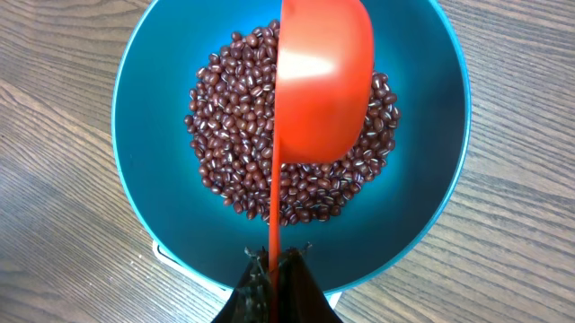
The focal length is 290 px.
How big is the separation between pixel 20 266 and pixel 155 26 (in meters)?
0.303

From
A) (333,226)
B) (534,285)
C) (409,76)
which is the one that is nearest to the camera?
(409,76)

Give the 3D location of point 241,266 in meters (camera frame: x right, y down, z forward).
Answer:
(-0.023, 0.055, 0.150)

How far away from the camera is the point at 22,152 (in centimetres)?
29.2

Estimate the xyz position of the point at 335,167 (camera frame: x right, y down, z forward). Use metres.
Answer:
(0.031, 0.004, 0.178)

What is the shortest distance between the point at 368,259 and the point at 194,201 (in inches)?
4.09

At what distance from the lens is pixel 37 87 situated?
11.37 inches

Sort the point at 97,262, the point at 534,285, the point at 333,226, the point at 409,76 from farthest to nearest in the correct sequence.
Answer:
the point at 97,262 > the point at 534,285 > the point at 333,226 > the point at 409,76

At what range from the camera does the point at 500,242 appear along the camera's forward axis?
20.2cm

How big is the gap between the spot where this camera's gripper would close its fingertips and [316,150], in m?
0.043

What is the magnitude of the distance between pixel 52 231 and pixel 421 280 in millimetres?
337

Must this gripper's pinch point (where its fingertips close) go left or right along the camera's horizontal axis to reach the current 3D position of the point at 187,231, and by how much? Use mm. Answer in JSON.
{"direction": "left", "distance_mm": 52}

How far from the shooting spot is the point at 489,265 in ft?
0.668

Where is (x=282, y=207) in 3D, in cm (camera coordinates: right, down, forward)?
(-0.2, 3.0, 18.5)

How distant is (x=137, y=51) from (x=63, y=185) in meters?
0.207

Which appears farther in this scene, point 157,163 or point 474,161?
point 474,161

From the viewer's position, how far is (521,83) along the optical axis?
20.0 cm

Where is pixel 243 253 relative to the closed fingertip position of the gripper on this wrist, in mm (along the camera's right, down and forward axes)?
(-23, 17, 67)

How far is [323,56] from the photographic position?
0.315 ft

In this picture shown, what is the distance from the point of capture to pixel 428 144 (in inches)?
5.61

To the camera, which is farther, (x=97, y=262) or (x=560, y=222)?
(x=97, y=262)

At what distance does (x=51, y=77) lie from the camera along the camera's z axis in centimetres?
28.5

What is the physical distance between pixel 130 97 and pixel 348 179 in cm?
13.2

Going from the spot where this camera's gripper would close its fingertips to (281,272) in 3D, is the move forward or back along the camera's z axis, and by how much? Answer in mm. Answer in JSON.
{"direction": "back", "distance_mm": 18}

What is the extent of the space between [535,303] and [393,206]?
5.59 inches

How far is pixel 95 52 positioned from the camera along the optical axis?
0.274m

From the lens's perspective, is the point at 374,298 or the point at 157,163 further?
the point at 374,298
